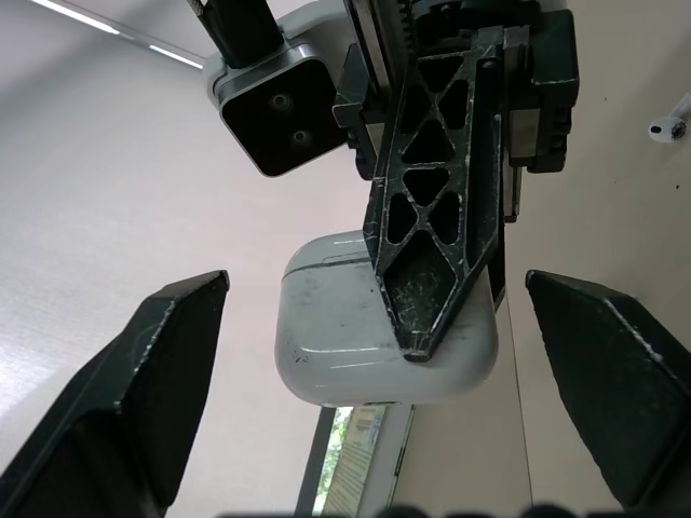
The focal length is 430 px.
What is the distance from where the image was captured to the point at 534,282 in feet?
0.324

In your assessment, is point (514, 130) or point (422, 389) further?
point (514, 130)

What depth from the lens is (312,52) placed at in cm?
14.9

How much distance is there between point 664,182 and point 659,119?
0.044 m

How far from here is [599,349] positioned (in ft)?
0.249

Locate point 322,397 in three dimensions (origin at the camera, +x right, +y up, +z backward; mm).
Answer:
(-5, -31, -95)

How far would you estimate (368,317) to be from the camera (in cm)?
9.2

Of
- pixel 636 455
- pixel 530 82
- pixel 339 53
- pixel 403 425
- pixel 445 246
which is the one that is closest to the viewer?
pixel 636 455

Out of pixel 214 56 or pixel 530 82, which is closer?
pixel 530 82

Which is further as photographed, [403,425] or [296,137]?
[403,425]

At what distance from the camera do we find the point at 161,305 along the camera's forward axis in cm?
7.4

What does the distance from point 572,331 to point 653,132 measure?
23.2 centimetres

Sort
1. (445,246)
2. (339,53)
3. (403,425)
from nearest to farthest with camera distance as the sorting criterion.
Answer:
(445,246), (339,53), (403,425)

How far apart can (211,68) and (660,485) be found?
0.171 meters

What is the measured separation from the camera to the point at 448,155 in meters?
0.096

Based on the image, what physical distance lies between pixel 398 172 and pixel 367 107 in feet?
0.109

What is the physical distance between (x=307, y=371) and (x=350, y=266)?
26 millimetres

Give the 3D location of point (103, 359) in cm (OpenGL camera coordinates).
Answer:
(-3.7, -1.6, -6.4)

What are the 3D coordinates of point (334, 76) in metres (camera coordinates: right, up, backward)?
(-0.004, 0.067, -0.157)

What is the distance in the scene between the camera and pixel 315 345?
0.306ft

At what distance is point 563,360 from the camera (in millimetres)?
88

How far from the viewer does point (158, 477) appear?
6.5cm
